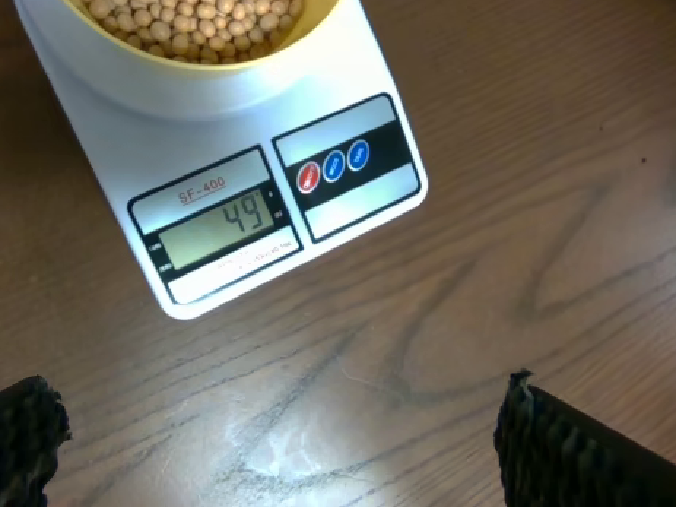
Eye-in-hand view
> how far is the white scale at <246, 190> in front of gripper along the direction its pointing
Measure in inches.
5.6
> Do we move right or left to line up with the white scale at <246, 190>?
left
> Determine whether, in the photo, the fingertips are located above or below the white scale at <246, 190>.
below
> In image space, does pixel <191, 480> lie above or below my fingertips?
below
